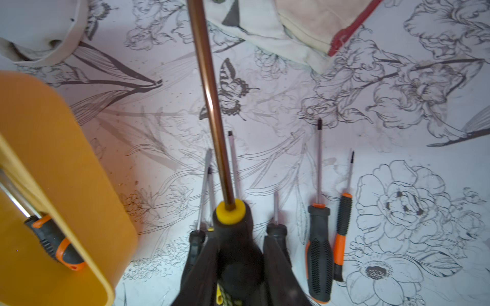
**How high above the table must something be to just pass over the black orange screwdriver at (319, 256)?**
Its top is 1.1 inches up.

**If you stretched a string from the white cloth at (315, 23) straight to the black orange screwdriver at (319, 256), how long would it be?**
approx 10.4 inches

